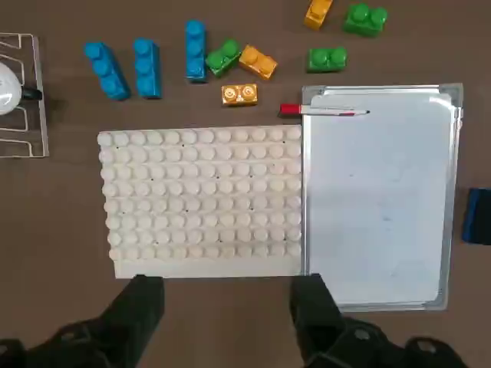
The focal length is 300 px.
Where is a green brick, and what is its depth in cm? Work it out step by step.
Position in the image: (364, 21)
Endpoints: (347, 15), (383, 24)
Size in pixels = √((383 − 347)² + (24 − 15)²) = 37 px
True size ≈ 6.3 cm
Distance from the camera = focal length × true size ÷ size in pixels = 300 × 6.3 ÷ 37 = 51.1 cm
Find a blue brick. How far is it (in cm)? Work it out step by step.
Position in the image: (195, 28)
Endpoints: (195, 21), (195, 81)
Size in pixels = 81 − 21 = 60 px
True size ≈ 9.8 cm
Distance from the camera = focal length × true size ÷ size in pixels = 300 × 9.8 ÷ 60 = 49.0 cm
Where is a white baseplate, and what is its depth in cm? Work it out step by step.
Position in the image: (203, 202)
Endpoints: (104, 205), (301, 200)
Size in pixels = √((301 − 104)² + (205 − 200)²) = 197 px
True size ≈ 37.3 cm
Distance from the camera = focal length × true size ÷ size in pixels = 300 × 37.3 ÷ 197 = 56.8 cm
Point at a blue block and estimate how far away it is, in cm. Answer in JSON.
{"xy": [106, 68], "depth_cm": 51.2}
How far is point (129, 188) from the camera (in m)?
0.559
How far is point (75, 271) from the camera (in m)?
0.619
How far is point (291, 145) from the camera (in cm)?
54.0
